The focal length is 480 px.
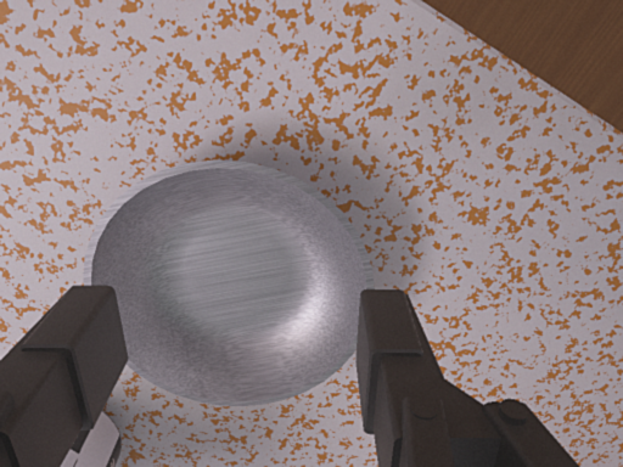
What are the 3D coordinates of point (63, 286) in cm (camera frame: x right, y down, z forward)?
(-11.4, 2.4, 22.4)

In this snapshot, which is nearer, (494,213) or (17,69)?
(17,69)

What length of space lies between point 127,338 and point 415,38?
6.72 inches

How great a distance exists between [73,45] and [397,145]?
0.422ft

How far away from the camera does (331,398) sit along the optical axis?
0.256 metres

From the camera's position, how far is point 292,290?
221 mm

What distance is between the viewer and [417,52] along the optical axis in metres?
0.182

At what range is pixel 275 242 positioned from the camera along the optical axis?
0.692ft

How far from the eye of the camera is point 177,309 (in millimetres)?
224

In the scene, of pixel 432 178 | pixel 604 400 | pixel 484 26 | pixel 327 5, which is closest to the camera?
pixel 327 5

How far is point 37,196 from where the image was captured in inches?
8.04

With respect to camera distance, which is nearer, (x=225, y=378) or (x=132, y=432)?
(x=225, y=378)

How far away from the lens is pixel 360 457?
275 millimetres

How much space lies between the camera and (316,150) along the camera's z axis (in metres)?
0.197

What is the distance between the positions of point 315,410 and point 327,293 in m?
0.080

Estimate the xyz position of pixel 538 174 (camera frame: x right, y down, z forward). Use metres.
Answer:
(0.095, -0.025, 0.203)

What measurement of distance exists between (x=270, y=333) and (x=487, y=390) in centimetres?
12.0
